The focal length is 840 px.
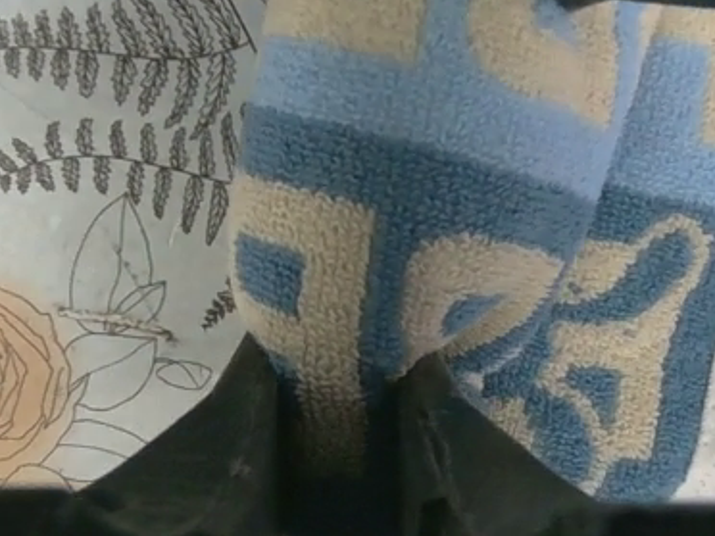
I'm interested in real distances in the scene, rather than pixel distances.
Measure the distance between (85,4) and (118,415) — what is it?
7.4 centimetres

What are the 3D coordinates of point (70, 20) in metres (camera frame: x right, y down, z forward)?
(-0.047, -0.040, 0.133)

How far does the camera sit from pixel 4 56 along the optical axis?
5.20 inches

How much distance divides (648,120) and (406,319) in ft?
0.20

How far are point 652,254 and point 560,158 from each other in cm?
4.6

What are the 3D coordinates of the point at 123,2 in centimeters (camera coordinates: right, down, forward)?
(-3.8, -4.4, 13.5)

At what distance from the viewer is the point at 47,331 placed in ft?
0.48

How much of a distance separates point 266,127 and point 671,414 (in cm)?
9.9

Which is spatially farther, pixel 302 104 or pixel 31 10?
pixel 31 10

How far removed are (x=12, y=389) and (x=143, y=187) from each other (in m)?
0.04

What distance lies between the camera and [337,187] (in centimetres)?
10.7

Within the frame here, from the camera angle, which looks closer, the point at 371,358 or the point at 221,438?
the point at 221,438

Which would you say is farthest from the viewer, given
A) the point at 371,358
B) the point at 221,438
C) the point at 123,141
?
the point at 123,141

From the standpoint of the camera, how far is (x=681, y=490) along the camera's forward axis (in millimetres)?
165

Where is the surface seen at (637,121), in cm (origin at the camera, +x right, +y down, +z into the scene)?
(4.7, -2.5, 14.1)

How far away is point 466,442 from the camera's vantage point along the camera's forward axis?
9.3 cm

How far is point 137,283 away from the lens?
0.15 meters

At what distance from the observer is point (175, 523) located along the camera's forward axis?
0.07 m

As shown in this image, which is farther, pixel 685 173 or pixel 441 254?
pixel 685 173

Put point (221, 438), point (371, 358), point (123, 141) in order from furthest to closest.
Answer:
1. point (123, 141)
2. point (371, 358)
3. point (221, 438)

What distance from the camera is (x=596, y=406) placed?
0.15 metres

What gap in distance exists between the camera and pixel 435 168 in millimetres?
107
